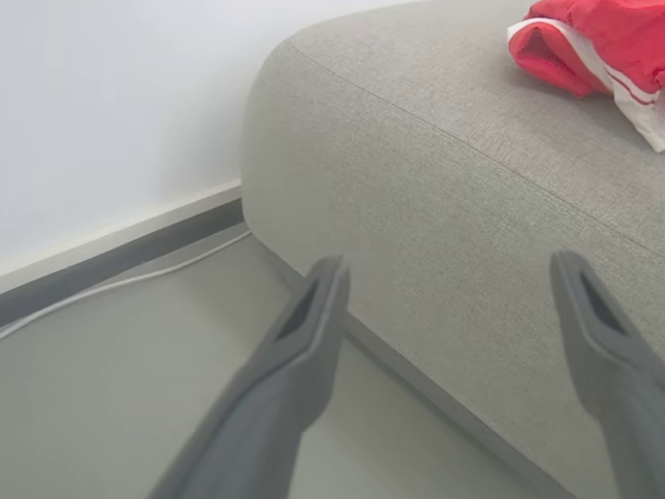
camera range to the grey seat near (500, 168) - 13.6 inches
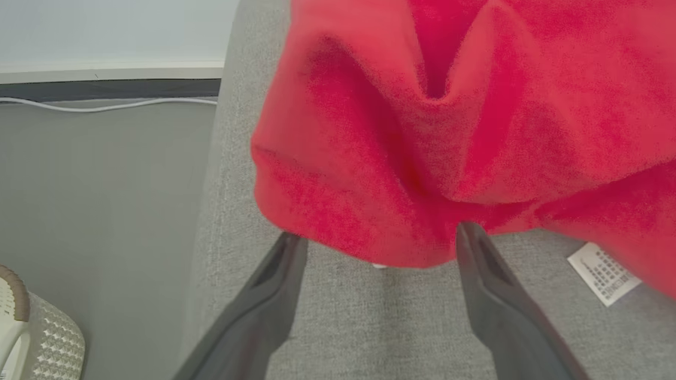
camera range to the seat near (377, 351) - 5.0 inches
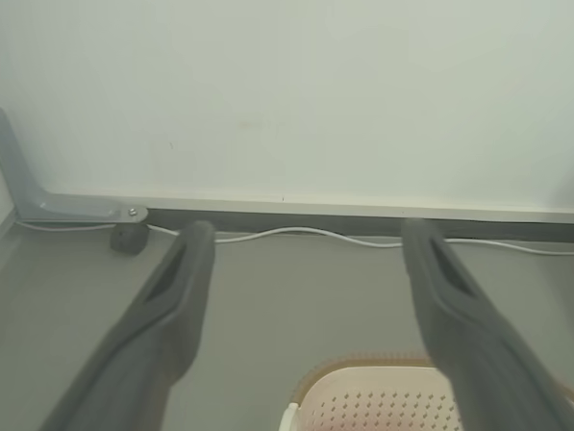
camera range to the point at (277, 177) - 30.8 inches
